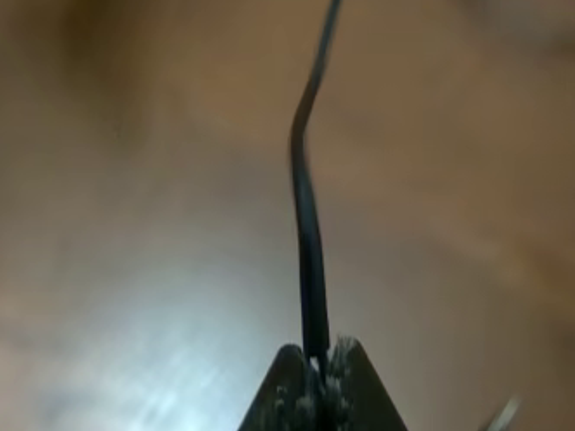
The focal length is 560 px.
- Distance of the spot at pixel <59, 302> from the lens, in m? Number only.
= 0.395
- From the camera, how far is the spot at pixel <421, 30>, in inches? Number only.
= 14.2
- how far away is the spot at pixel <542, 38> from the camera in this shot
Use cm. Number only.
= 34.5
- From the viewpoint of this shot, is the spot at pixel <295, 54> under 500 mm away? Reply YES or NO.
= YES
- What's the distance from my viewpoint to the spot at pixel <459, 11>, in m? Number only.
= 0.356
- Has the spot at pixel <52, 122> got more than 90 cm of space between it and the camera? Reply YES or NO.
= NO
